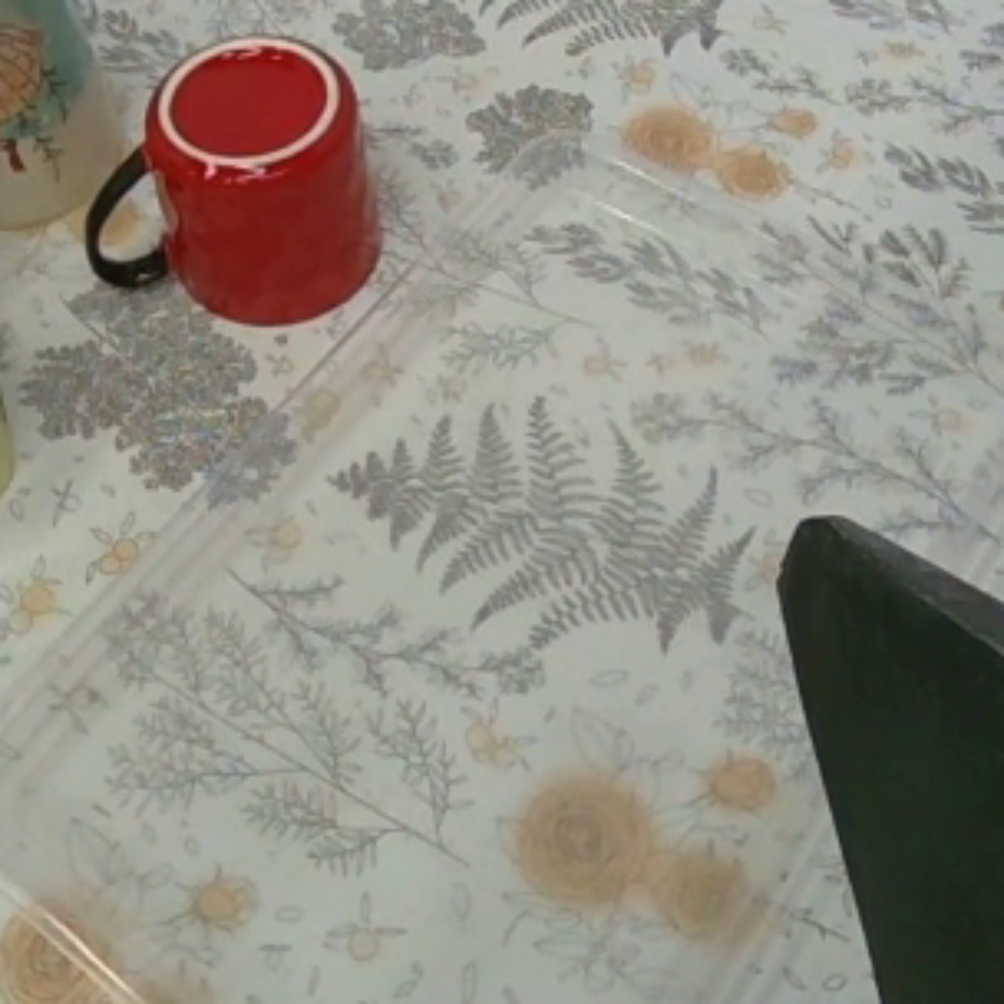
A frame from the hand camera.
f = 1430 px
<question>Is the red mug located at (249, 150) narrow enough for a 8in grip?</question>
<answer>yes</answer>
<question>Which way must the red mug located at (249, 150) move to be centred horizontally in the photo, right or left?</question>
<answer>right</answer>
